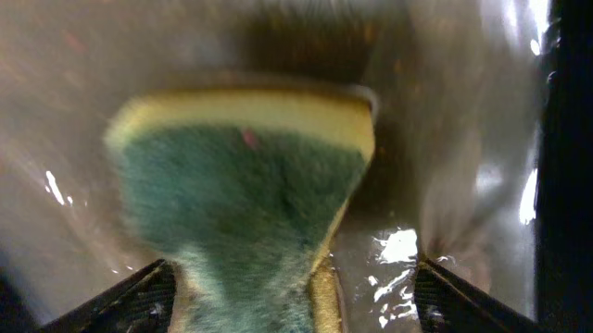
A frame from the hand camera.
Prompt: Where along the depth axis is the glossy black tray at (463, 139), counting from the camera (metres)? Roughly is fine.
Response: It's about 0.08 metres away.

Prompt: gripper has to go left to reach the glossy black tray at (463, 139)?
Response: No

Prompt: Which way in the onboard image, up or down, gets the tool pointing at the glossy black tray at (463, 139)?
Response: Go up to aim at the glossy black tray at (463, 139).

